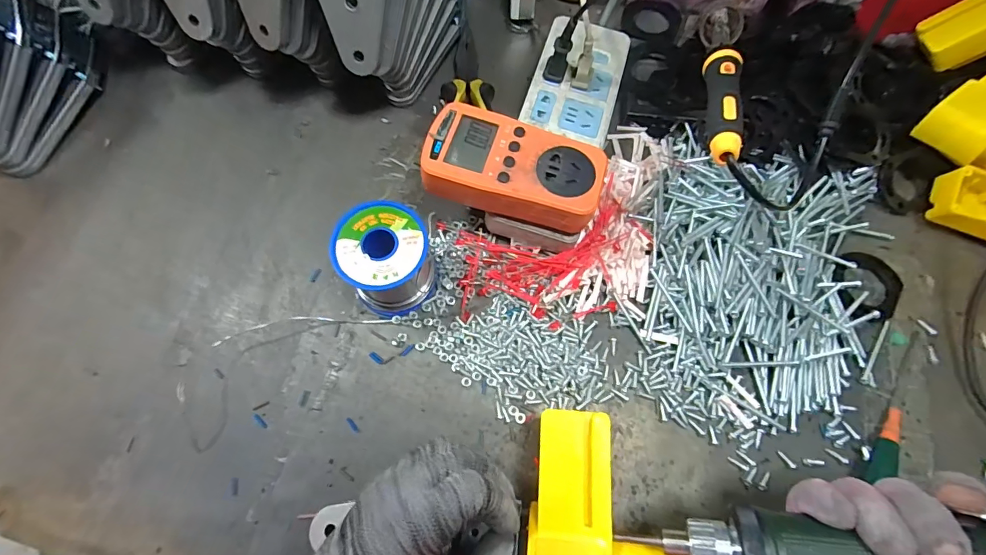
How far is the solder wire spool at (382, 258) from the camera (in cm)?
33.0
